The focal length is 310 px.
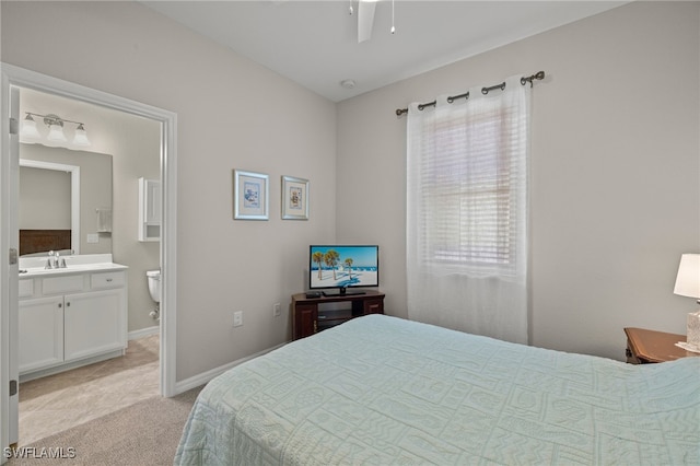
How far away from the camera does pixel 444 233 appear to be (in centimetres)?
275

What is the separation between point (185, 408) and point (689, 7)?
4091 millimetres

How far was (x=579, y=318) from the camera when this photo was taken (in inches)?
86.7

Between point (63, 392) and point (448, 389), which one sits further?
point (63, 392)

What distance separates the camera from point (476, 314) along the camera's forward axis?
2584mm

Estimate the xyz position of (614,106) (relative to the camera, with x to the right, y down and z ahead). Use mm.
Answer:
(1766, -844, 2076)

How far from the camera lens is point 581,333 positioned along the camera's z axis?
7.20 feet

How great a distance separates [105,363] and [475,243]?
359 cm

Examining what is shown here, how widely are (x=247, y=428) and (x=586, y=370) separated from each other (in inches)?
54.7

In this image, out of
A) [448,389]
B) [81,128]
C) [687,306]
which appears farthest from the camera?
[81,128]

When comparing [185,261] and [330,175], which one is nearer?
[185,261]

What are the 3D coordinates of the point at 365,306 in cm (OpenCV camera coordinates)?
(15, 71, 300)

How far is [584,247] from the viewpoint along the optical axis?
2180mm

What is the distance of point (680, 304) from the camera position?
188 cm

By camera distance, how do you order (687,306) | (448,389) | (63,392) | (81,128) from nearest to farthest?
(448,389)
(687,306)
(63,392)
(81,128)

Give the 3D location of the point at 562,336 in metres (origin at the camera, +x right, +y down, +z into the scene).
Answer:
(1.55, 0.75, 2.27)

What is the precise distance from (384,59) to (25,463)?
11.8 feet

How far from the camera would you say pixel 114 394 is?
238cm

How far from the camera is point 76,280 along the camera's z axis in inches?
111

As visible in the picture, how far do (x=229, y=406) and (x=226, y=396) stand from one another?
0.05 metres

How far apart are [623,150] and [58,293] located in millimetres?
4538

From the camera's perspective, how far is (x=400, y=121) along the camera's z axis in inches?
122
